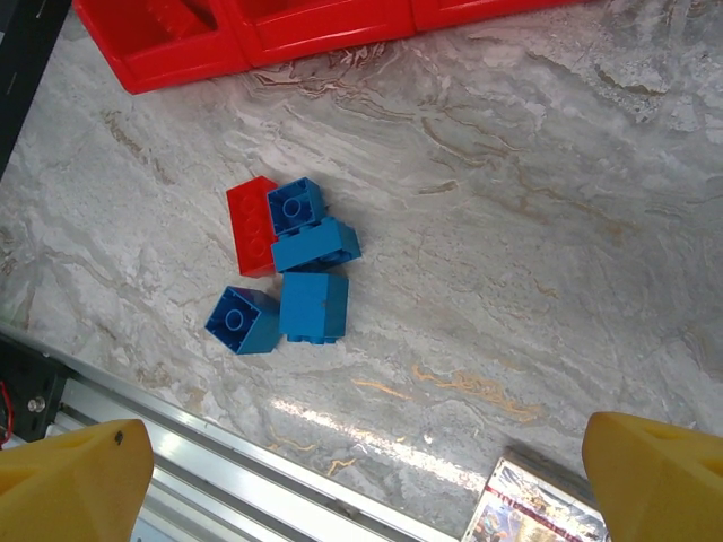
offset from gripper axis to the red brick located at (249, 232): left by 7.8 centimetres, then down by 3.3 centimetres
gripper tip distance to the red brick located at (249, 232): 23.2 centimetres
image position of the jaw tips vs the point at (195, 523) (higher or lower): higher
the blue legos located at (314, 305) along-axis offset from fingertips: 16.3 centimetres
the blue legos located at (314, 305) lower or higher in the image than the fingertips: higher
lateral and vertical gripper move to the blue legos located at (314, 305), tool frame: left by 3.0 centimetres, then down by 6.0 centimetres
